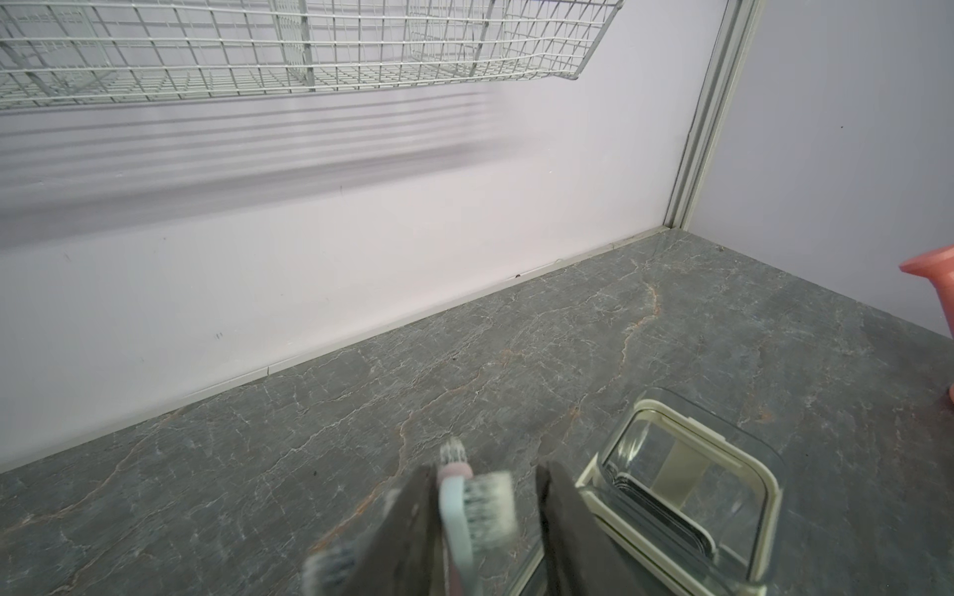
(1) Is the toothbrush @ (478, 509) positioned less than 3 centimetres from the arm's fingertips?
Solution: Yes
